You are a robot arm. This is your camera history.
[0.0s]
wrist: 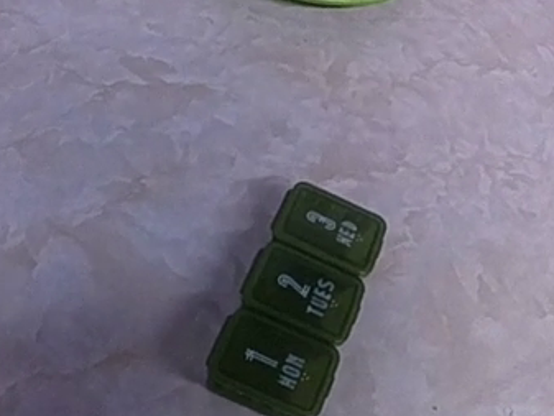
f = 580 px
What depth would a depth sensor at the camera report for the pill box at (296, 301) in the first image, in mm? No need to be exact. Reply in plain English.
Around 202 millimetres.
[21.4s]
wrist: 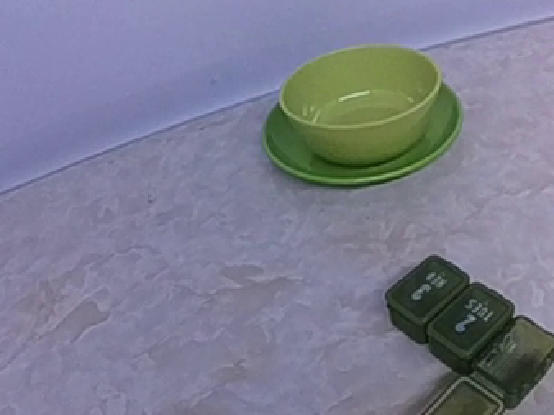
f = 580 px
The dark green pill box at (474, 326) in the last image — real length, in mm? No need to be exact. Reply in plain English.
44 millimetres.
